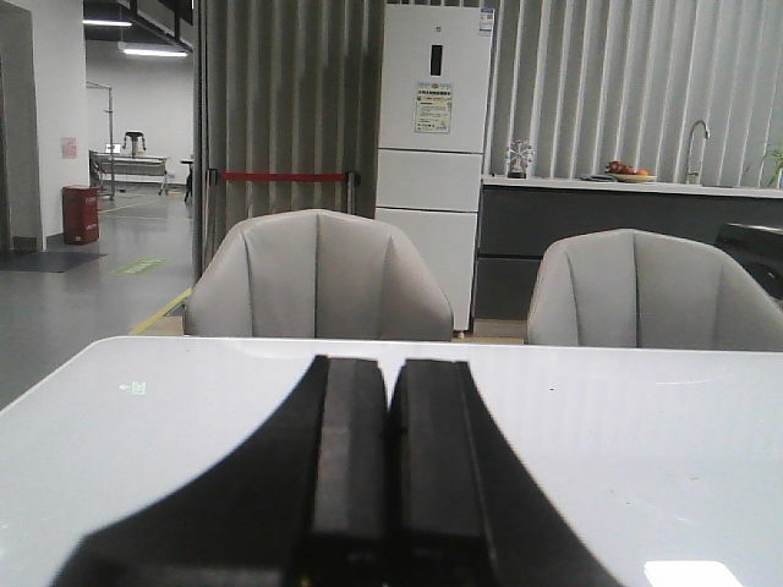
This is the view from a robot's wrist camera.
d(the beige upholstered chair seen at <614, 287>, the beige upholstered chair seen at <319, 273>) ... 57.7 centimetres
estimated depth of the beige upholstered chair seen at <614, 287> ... 114.9 centimetres
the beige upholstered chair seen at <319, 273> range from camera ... 122.1 centimetres
